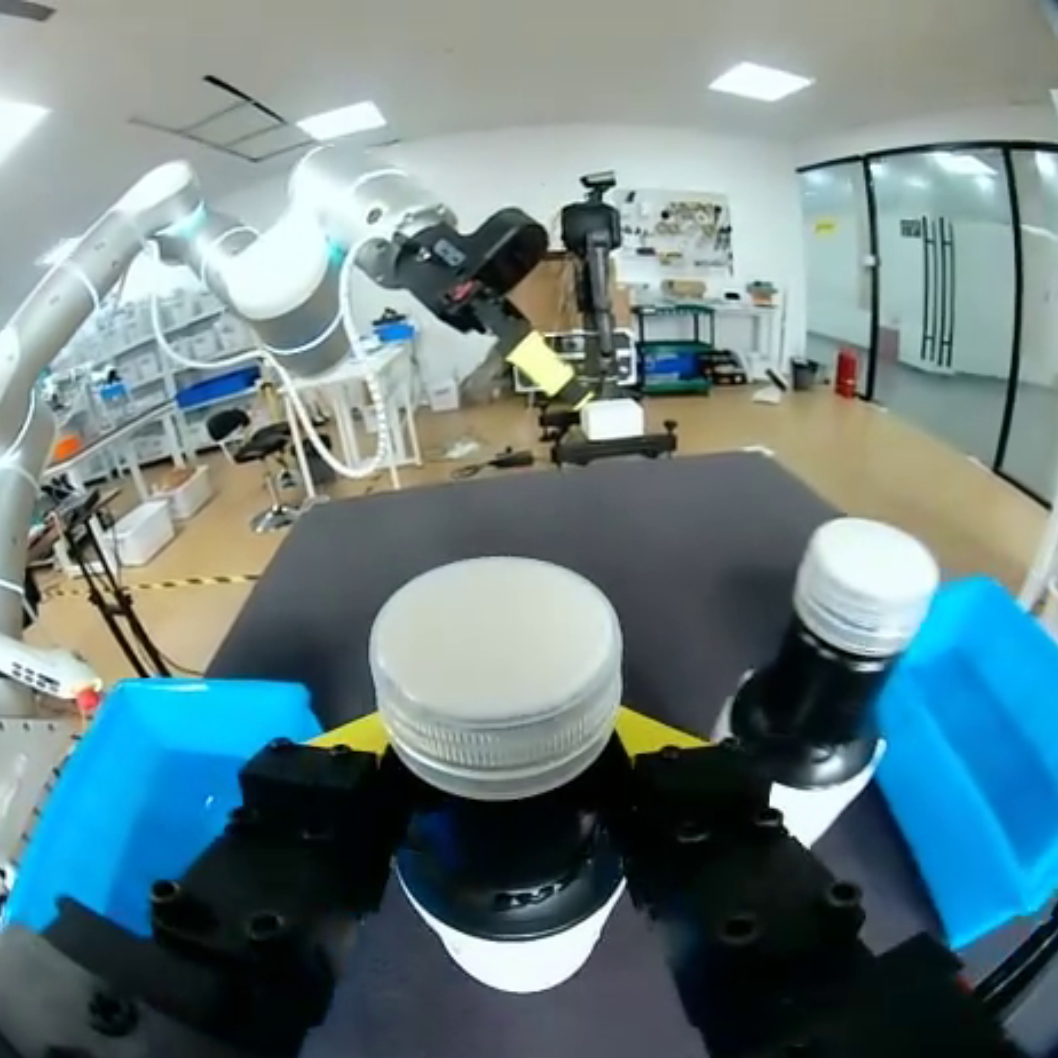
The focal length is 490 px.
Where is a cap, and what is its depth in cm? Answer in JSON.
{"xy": [495, 651], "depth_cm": 7.9}
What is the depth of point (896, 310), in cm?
279.1
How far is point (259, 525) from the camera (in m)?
2.268
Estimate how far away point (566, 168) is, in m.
3.331
